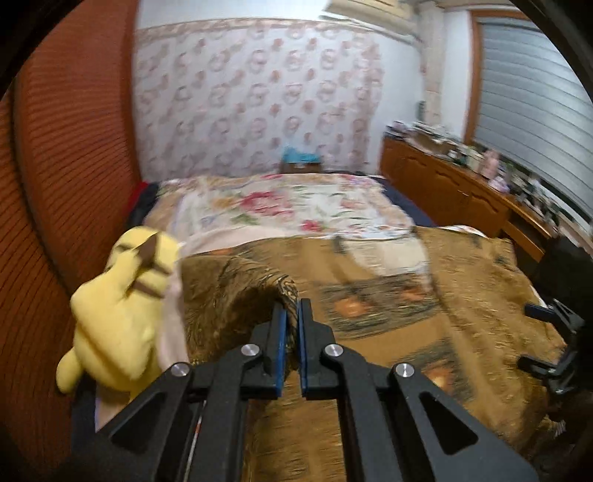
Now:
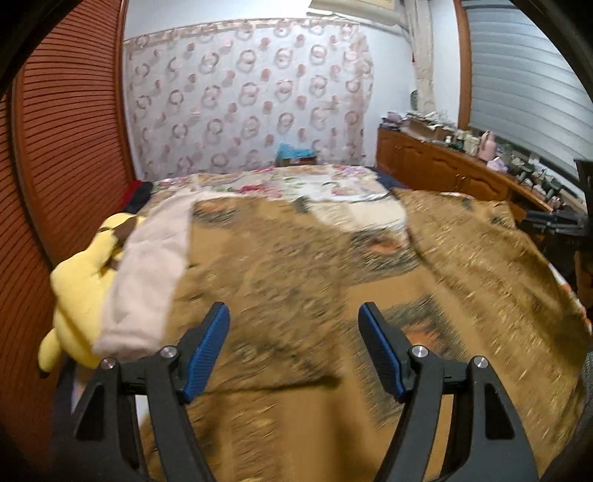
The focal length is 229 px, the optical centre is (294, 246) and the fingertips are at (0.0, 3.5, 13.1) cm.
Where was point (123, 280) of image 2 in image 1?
[173, 318]
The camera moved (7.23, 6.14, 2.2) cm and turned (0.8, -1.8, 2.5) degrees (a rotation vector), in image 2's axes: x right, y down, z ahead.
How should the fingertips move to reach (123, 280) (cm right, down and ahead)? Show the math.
In image 1: (173, 318)
Lens distortion: too large to triangulate
Depth: about 19.6 cm
Right of the camera: about -18.6 cm
Down from the camera: about 3.8 cm
Offset = (right, down, depth) - fingertips = (-18.6, 3.8, 19.6) - (0.0, 3.5, 13.1) = (-18.6, 0.3, 6.5) cm
Is that point where the fingertips would close? no
